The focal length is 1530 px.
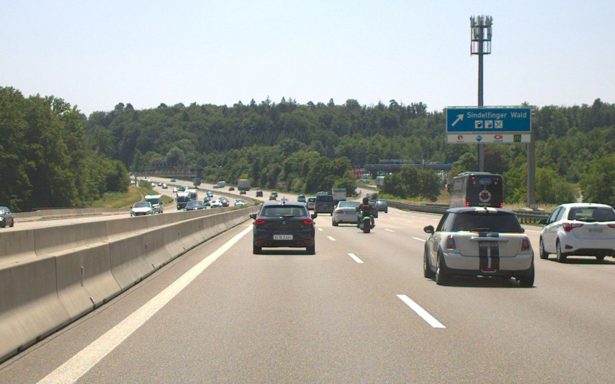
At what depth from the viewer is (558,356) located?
15.0 meters

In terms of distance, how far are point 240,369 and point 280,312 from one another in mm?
6884

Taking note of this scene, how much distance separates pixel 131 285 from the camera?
24.3m

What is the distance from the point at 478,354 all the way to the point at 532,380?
2120mm

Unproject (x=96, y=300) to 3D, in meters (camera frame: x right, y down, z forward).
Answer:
(-2.77, 1.41, 19.97)

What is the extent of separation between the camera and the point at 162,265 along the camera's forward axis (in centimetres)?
3087

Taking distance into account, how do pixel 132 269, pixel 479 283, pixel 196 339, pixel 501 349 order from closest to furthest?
pixel 501 349
pixel 196 339
pixel 132 269
pixel 479 283

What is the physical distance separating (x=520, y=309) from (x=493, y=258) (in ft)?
14.1

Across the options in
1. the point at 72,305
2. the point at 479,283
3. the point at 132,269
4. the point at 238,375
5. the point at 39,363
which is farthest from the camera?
the point at 479,283

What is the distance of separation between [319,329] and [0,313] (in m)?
4.90

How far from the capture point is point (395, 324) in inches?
734

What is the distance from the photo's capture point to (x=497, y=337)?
1682cm

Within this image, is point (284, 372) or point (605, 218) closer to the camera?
point (284, 372)

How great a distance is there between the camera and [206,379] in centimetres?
1285

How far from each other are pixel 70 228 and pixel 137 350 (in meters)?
17.9

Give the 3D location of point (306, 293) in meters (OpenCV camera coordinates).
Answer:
(-0.01, 1.61, 24.32)

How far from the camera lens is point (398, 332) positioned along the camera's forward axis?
17.5 meters

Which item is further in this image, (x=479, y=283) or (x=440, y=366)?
(x=479, y=283)

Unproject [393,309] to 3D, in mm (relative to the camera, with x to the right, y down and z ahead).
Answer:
(1172, 1594, 20881)

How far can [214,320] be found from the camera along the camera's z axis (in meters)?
18.9

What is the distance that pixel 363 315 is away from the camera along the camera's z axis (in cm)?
1991

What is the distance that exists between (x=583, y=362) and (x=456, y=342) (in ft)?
6.82

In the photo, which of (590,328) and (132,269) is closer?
(590,328)
